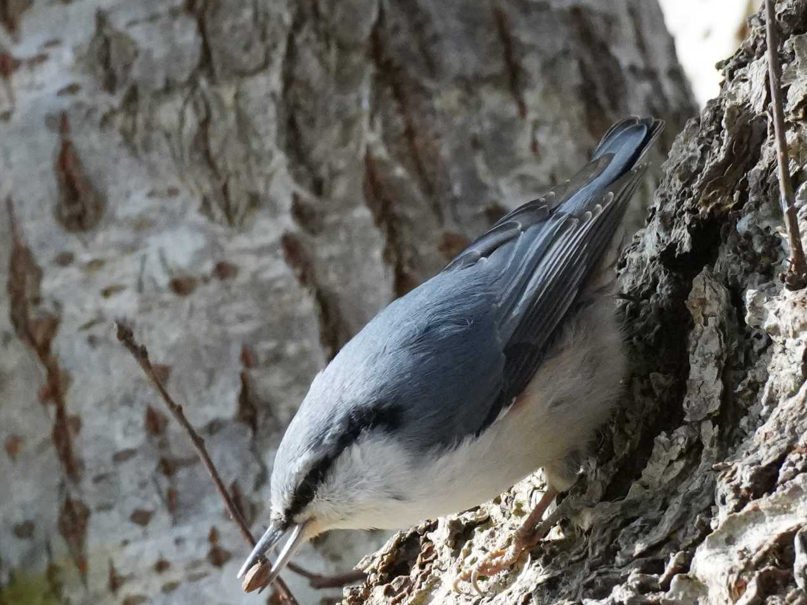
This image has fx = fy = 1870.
Find the depth of the nuthatch seen at (467, 374). Reply in plain English.
Depth: 39.9cm.

From the camera, how far is point (515, 382)? Reply in plain English.
Roughly 40.0cm from the viewpoint.

Which is farther away in this picture, point (800, 267) or point (73, 414)? Reply in plain English.
Point (73, 414) is deeper.

depth from camera for point (44, 392)
Reply in plain English.
Estimated at 48.4cm.

